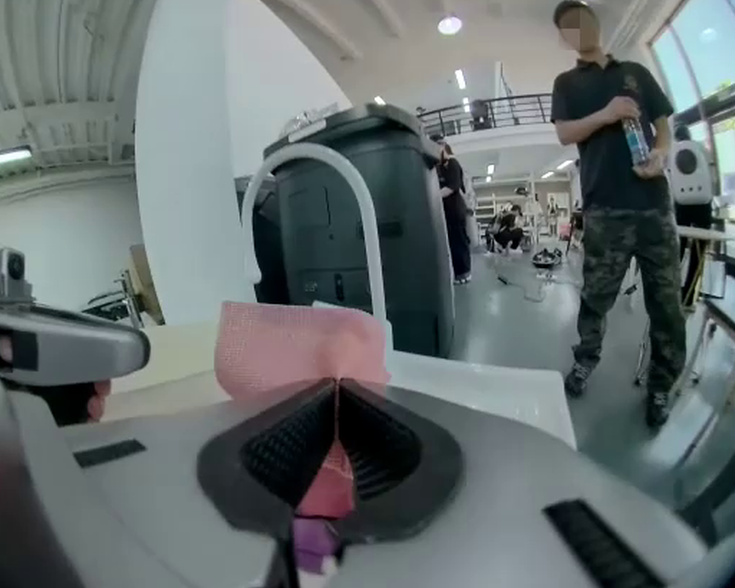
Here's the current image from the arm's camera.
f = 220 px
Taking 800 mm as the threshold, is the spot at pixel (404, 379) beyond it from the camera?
No
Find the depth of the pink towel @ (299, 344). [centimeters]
Somewhere near 12.3 cm.
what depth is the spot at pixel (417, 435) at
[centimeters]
The camera is 6.6 cm from the spot at pixel (417, 435).
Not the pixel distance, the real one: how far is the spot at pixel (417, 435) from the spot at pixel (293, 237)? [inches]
About 27.6 in.
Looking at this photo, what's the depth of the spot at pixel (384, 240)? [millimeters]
Roughly 558 mm.
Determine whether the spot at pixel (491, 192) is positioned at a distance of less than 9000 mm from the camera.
Yes
